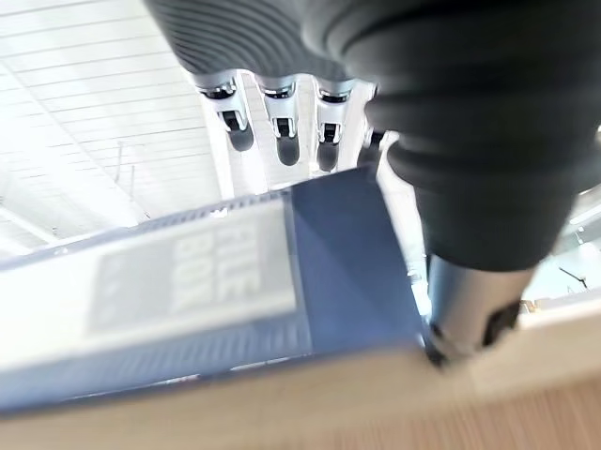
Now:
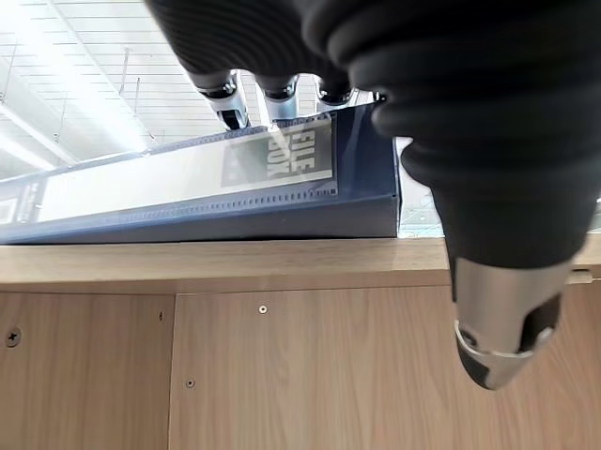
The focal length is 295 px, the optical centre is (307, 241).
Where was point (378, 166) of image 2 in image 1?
moved
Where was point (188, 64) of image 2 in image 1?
on the gripper
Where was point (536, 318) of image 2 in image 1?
on the gripper
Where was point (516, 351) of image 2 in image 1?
on the gripper
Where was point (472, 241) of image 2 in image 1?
on the gripper
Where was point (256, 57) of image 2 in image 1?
on the gripper
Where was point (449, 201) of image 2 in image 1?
on the gripper
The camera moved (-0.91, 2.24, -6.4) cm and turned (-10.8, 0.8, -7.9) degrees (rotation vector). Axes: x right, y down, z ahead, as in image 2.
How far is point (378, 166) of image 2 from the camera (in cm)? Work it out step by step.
Same point in image 1: it moved, so can't triangulate
Depth by eye ≈ 10.7 cm
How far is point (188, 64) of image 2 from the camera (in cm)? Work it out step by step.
Same point in image 1: it moves with the camera, so can't triangulate
Depth by eye ≈ 8.8 cm
